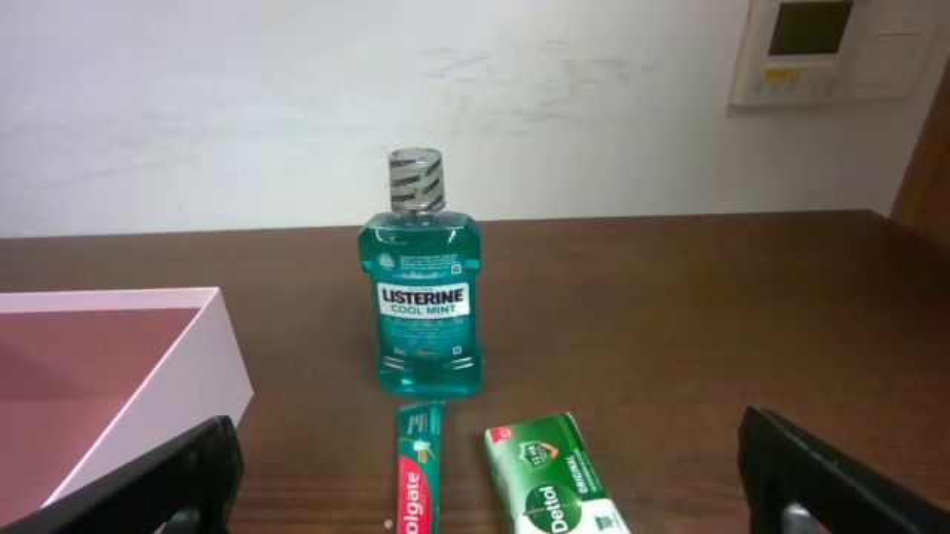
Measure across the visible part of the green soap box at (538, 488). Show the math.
Physical size ≈ 5.1 cm
Edge pixels: (503, 501), (592, 469)
Apparent size = √((592 - 503)² + (501 - 469)²) = 95 px
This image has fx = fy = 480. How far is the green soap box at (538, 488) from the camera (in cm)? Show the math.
Depth = focal length × physical size / apparent size = 480 × 5.1 / 95 = 25.8 cm
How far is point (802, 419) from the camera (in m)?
0.323
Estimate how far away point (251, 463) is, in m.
0.299
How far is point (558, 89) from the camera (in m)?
0.560
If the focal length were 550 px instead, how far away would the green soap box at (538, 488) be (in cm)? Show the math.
Depth = focal length × physical size / apparent size = 550 × 5.1 / 95 = 29.5 cm
